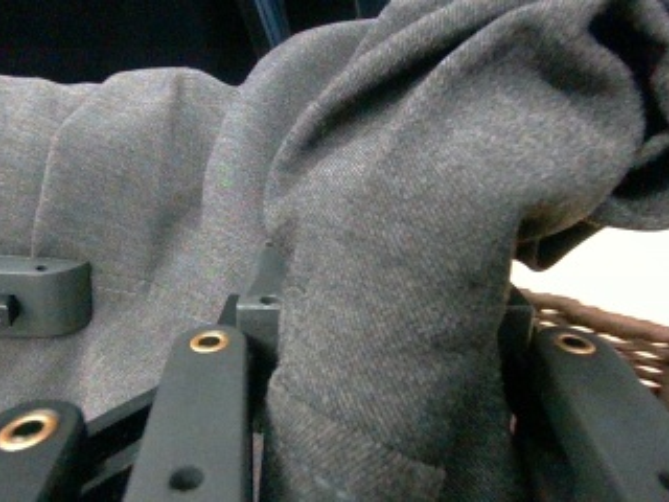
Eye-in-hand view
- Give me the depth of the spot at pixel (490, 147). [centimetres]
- Roughly 5.6 cm.
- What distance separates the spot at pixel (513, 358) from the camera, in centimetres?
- Roughly 7.4 cm.
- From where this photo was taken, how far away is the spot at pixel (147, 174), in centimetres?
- Roughly 11.0 cm.
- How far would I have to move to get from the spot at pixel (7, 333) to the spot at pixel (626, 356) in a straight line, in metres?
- Roughly 0.250 m.
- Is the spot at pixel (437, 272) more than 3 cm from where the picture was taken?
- Yes.
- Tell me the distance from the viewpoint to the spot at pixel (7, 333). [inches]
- Roughly 4.2 in.
